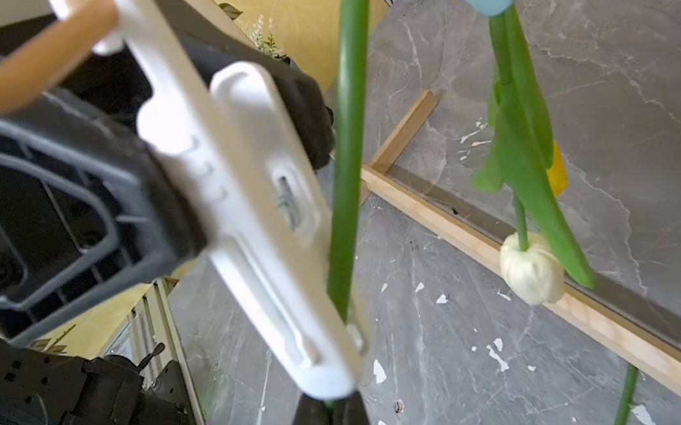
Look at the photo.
Query: Q: distance between the surface at column 386, row 167 and the surface at column 675, row 47? Report lengths in inches. Answer in a sentence.
Result: The real-world distance between the surface at column 386, row 167 and the surface at column 675, row 47 is approximately 12.2 inches.
Query: Q: distance between the surface at column 658, row 178 and the surface at column 563, row 349? Report lengths in inches. Answer in a sentence.
Result: The real-world distance between the surface at column 658, row 178 and the surface at column 563, row 349 is approximately 6.0 inches.
Query: Q: distance between the surface at column 65, row 413 and the surface at column 346, row 404? Report lengths in inches. Answer in a sentence.
Result: The real-world distance between the surface at column 65, row 413 and the surface at column 346, row 404 is approximately 18.8 inches.
Query: Work out how far the surface at column 65, row 413 is from the camera's viewpoint. Report lengths in inches. Answer in a sentence.
Result: The z-distance from the camera to the surface at column 65, row 413 is 17.5 inches.
Query: Depth estimate for the surface at column 386, row 167, please. Report lengths in inches. Answer in a sentence.
Result: The distance between the lens and the surface at column 386, row 167 is 22.2 inches.
Query: From this vantage point, how far off is the surface at column 563, row 349? Report lengths in inches. Answer in a sentence.
Result: Along the camera's viewing axis, the surface at column 563, row 349 is 13.7 inches out.
Query: What's the distance to the surface at column 346, row 404 from the camera position? Report lengths in inches. Answer in a sentence.
Result: From the viewpoint of this photo, the surface at column 346, row 404 is 3.3 inches away.
Query: Which of the surface at column 437, row 75 and the surface at column 675, row 47 is at the front, depth-wise? Answer in a sentence.
Result: Of the surface at column 437, row 75 and the surface at column 675, row 47, the shallower in depth is the surface at column 675, row 47.
